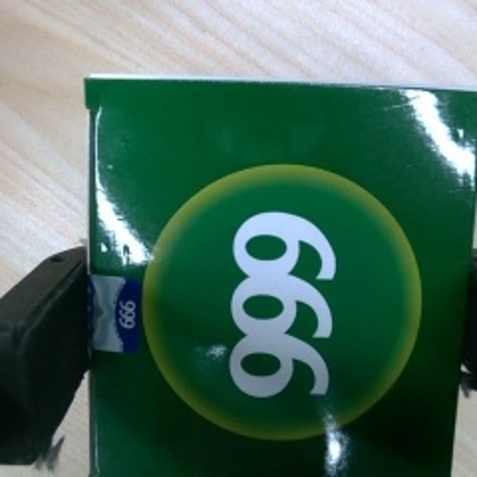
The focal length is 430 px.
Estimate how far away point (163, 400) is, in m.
0.08
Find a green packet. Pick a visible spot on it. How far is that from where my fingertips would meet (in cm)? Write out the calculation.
Where the fingertips would meet: pixel (265, 263), depth ≈ 11.2 cm
Green packet: pixel (283, 191), depth ≈ 7.4 cm
Ahead = object depth - fingertip depth = 7.4 - 11.2 = -3.8 cm
Right of the fingertips ≈ 0.0 cm
Down from the fingertips ≈ -1.4 cm
Straight-line distance = sqrt(ahead^2 + right^2 + down^2) = sqrt((-3.8)^2 + 0.0^2 + (-1.4)^2) = 4.0 cm
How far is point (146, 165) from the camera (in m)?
0.07
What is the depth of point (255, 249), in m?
0.07
